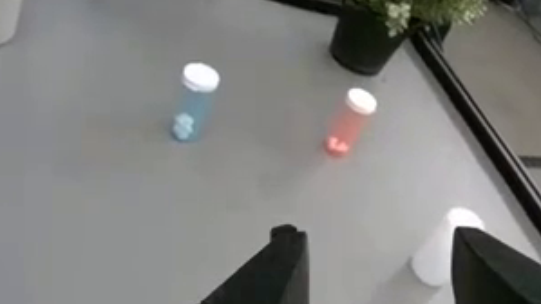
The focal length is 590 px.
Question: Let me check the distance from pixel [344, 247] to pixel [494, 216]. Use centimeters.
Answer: 17.6

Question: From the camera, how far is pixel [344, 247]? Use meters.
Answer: 0.445

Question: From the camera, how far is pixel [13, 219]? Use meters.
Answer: 0.378

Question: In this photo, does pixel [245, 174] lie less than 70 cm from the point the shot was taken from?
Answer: Yes.

